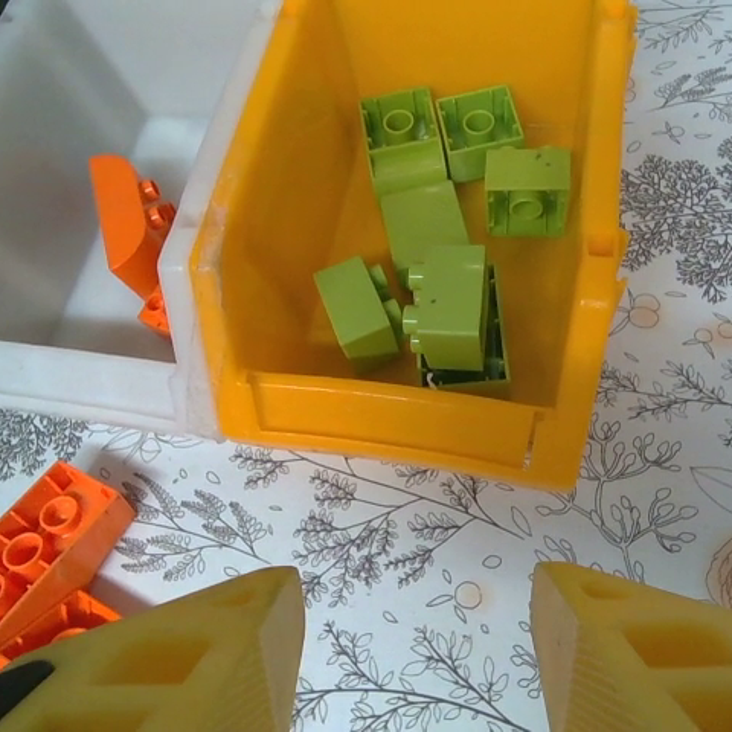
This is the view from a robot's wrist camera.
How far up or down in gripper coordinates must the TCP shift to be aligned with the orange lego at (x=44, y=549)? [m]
Down: 0.07 m.
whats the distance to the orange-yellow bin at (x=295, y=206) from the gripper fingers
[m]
0.16 m.
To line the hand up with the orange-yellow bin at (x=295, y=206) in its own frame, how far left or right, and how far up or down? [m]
Left: 0.04 m, then up: 0.03 m.
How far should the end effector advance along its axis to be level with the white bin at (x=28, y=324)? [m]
0.17 m.
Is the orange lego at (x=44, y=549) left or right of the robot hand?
Left.
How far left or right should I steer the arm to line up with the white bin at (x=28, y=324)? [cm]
Left: 16 cm.
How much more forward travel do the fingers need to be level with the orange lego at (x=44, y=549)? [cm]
9 cm.
